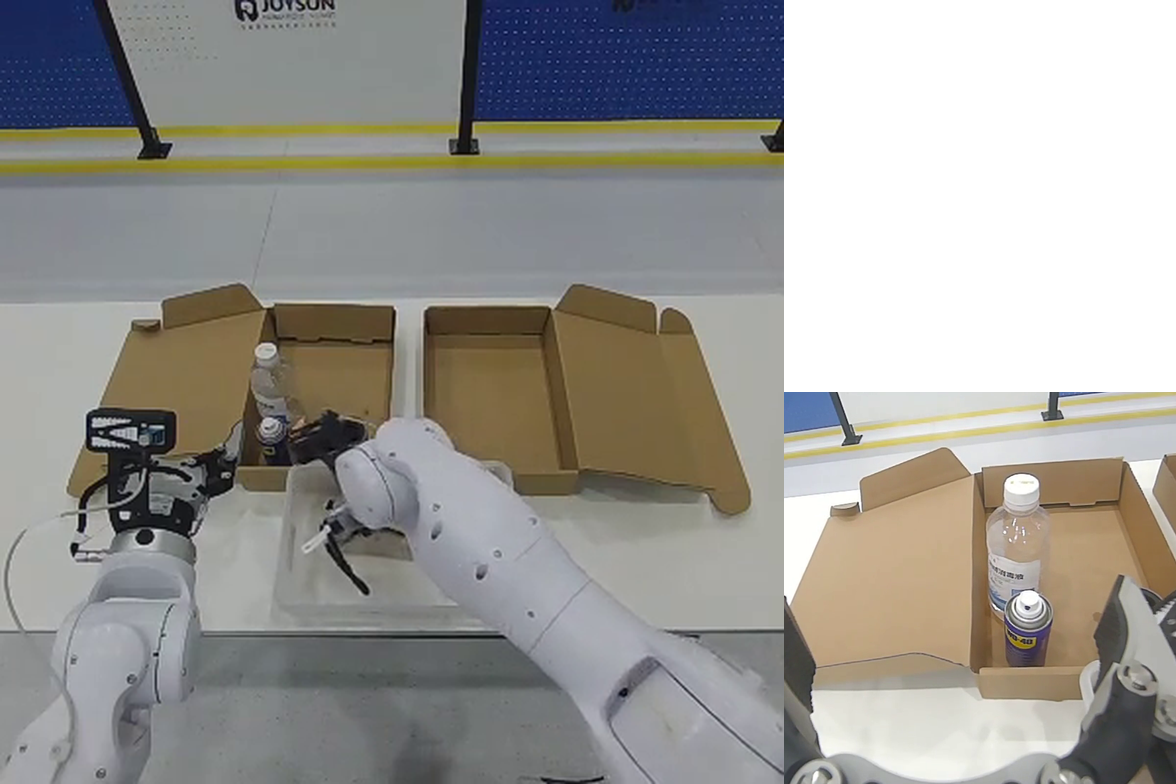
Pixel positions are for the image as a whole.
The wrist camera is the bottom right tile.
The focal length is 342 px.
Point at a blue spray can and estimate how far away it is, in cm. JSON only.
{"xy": [1029, 631], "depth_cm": 30.0}
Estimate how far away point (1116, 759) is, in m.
0.068
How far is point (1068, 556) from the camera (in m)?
0.461
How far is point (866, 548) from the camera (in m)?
0.501
